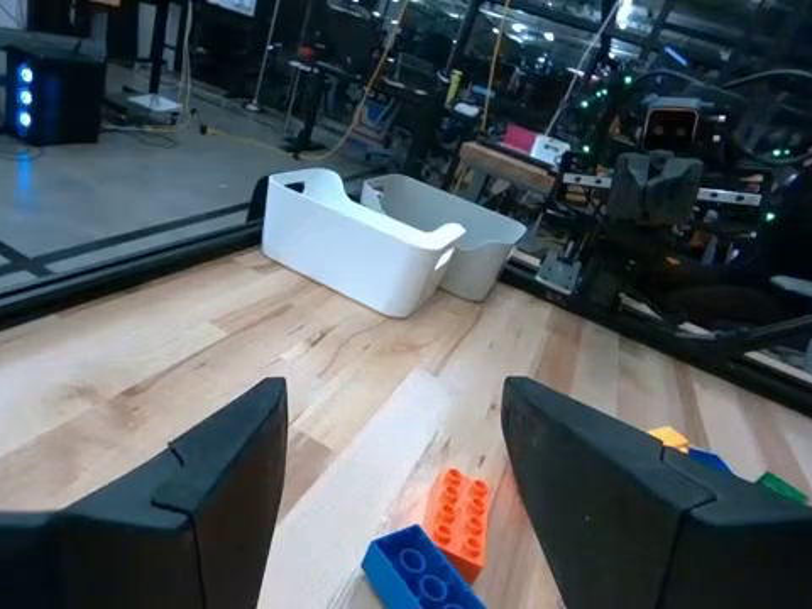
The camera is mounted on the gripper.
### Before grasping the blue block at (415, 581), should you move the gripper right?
Yes.

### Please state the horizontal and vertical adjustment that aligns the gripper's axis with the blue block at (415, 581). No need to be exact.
Go 1 in to the right and 6 in down.

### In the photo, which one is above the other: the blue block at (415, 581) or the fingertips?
The fingertips appear above the blue block at (415, 581) in the photo.

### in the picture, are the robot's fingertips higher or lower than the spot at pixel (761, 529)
In the picture, the robot's fingertips appear higher than the spot at pixel (761, 529).

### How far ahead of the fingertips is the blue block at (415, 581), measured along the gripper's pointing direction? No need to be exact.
4 in more.

